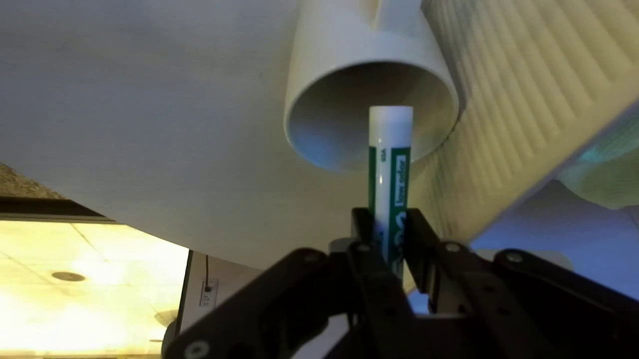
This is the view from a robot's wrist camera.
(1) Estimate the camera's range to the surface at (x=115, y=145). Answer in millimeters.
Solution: about 355mm
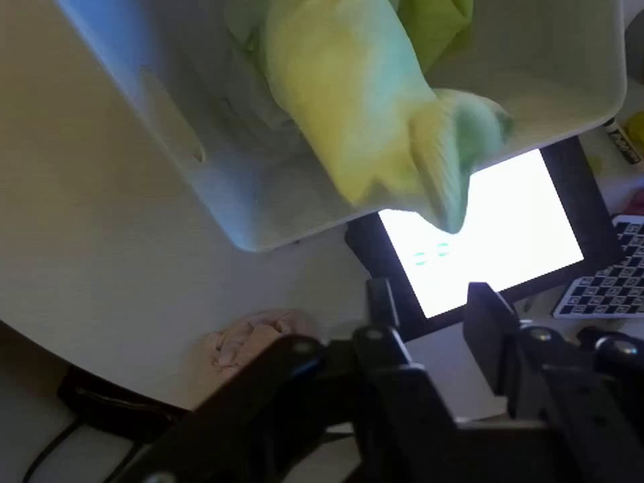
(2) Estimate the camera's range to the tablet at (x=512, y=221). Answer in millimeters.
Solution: about 589mm
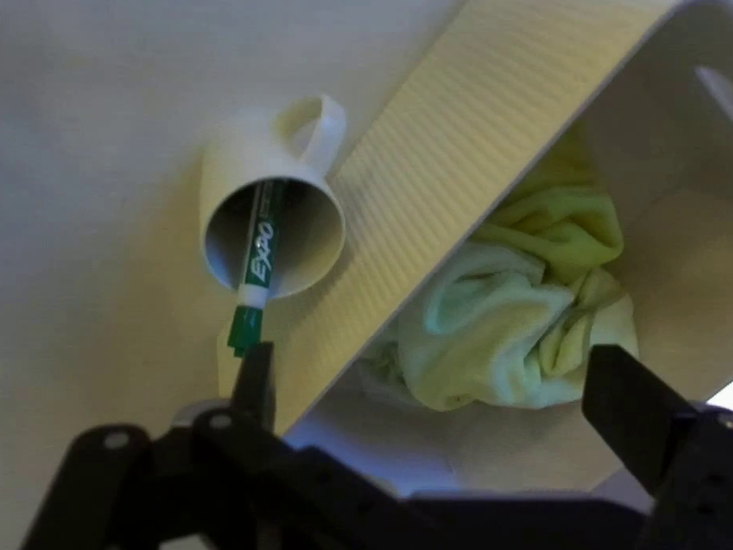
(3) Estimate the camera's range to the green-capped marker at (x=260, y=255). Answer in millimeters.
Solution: about 322mm
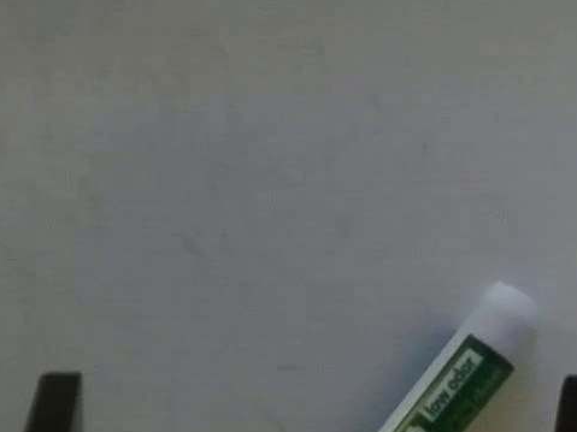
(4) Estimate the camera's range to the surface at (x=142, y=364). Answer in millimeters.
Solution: about 244mm
